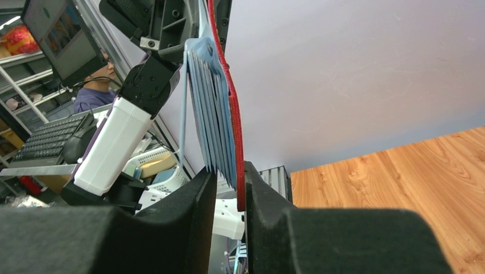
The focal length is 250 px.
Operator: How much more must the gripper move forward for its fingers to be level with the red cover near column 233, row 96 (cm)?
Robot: Approximately 0.5 cm.
